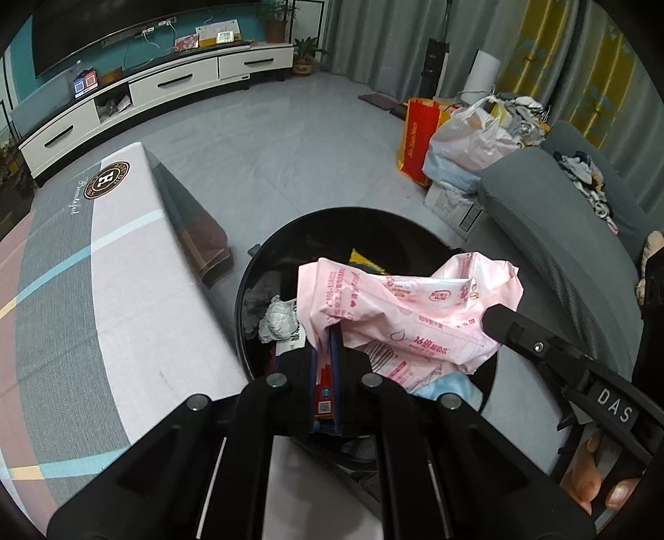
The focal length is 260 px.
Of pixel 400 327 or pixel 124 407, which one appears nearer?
pixel 400 327

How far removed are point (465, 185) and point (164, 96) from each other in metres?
1.697

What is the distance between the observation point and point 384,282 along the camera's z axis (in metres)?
0.115

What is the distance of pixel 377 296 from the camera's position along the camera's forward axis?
0.106m

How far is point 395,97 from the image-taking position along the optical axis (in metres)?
1.657

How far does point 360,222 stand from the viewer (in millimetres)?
236

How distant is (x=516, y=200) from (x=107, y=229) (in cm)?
68.5

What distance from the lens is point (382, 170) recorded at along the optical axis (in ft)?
3.317

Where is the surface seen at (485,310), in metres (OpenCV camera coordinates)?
(0.088, 0.023, 0.116)

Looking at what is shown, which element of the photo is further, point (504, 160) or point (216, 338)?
point (504, 160)

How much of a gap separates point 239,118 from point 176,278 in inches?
52.12

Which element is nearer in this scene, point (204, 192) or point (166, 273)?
point (166, 273)

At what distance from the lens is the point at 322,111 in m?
1.302

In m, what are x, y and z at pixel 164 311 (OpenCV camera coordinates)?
(-0.122, 0.034, 0.169)

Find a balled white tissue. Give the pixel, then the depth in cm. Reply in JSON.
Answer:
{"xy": [277, 320], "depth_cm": 23.4}

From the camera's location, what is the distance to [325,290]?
104mm

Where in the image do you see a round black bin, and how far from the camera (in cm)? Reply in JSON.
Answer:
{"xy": [249, 287], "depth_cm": 18.3}

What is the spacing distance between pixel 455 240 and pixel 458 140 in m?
0.361

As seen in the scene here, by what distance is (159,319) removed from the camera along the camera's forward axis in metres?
0.165

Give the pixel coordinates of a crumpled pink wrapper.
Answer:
[409,310]
